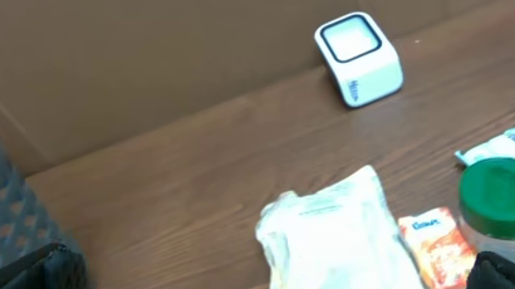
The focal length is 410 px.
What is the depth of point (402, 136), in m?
0.519
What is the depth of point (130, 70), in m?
0.701
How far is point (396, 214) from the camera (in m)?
0.436
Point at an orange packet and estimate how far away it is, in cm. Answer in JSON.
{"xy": [444, 254], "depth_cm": 35.2}
